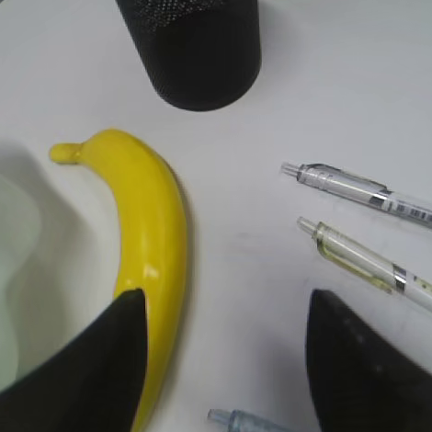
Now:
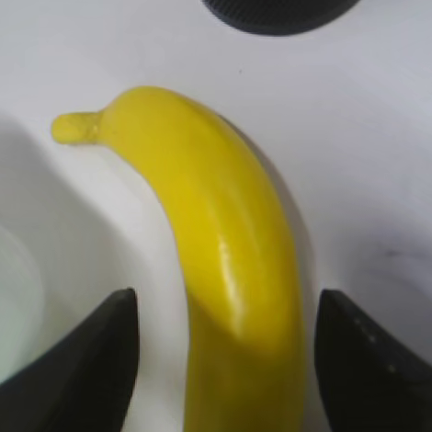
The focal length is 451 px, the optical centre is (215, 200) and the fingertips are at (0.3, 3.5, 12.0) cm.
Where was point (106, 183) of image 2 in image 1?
[80, 188]
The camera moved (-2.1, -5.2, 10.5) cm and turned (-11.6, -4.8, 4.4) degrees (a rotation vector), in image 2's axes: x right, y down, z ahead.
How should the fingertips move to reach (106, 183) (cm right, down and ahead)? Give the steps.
Same point in image 1: (80, 188)
Lens distortion: small
With the camera's turn undone = (80, 188) rotated by (11.6, 4.8, -4.4) degrees = (114, 105)
Disparity in y = 105 − 183 = -78 px
Pixels from centre = 105 − 200 = -95 px
Depth = (focal length × move down − pixels from centre × move ahead) / disparity = (451 × (-5.2) − (-95) × 10.5) / (-78) = (-2345.2 − (-997.5)) / (-78) = -1347.7 / (-78) = 17.3 cm
Right of the camera = (x − centre x) × depth / focal length = (106 − 215) × 17.3 / 451 = -4.2 cm
Down from the camera = (y − centre y) × depth / focal length = (183 − 200) × 17.3 / 451 = -0.7 cm
From the fingertips = (right, down, depth) − fingertips = (-4.2, -0.7, 17.3) − (0.3, 3.5, 12.0) = (-4.5, -4.2, 5.3) cm
Would the fingertips close on that exact spot? no
